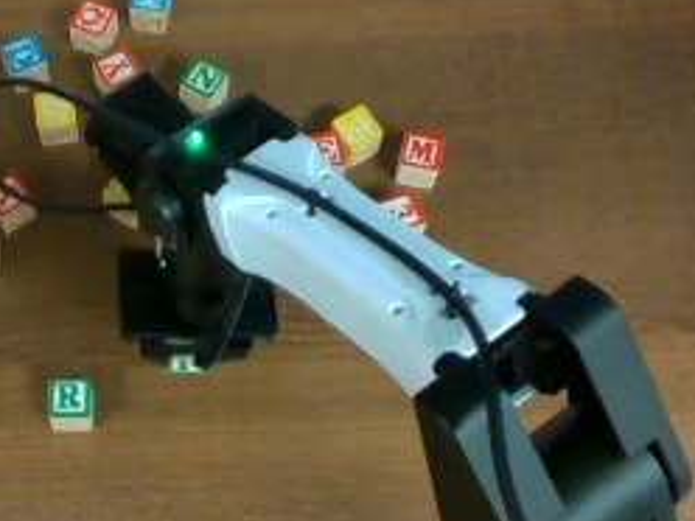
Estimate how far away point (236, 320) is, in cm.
82.7
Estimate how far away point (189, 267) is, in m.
0.76
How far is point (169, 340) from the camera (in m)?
0.82
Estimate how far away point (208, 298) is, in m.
0.78
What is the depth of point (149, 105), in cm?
74.8
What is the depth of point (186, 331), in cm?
81.9
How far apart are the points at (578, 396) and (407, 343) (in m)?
0.09
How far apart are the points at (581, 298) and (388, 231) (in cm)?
10.0
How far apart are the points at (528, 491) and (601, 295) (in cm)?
8.5
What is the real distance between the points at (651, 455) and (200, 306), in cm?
31.6
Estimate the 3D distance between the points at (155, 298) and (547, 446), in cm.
33.1
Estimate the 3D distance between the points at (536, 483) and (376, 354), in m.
0.10
